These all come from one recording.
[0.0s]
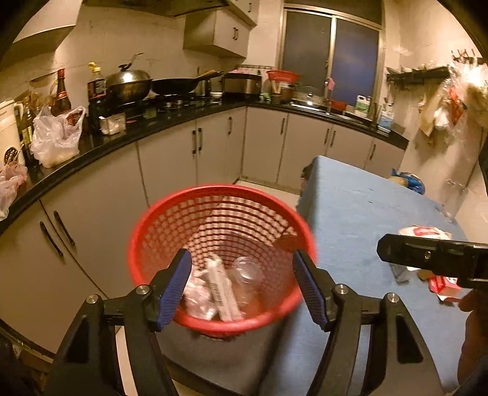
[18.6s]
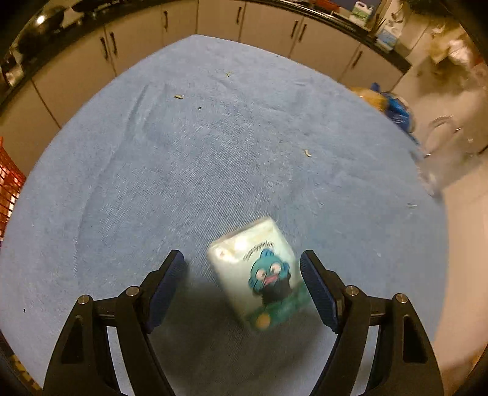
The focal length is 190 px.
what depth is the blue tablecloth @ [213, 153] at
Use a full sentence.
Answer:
The blue tablecloth @ [213, 153] is at a depth of 17.6 centimeters.
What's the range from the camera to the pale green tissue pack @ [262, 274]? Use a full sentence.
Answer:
The camera's distance to the pale green tissue pack @ [262, 274] comes out to 12.4 centimeters.
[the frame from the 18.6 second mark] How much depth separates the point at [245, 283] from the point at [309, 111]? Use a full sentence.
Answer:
Behind the point at [245, 283], at a greater camera distance, sits the point at [309, 111], by 10.6 centimeters.
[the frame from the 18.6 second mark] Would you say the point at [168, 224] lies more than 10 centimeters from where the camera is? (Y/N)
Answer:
Y
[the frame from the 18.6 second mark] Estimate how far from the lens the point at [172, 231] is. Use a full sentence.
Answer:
The distance between the lens and the point at [172, 231] is 14.3 centimeters.
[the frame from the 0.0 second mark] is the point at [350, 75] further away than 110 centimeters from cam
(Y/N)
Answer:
Y
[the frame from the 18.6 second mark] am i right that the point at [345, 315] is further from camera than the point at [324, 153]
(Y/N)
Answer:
N
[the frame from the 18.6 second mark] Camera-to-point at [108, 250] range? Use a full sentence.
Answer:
The point at [108, 250] lies at roughly 12.6 centimeters from the camera.
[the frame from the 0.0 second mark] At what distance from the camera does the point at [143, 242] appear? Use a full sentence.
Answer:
The point at [143, 242] has a depth from the camera of 19.1 centimeters.
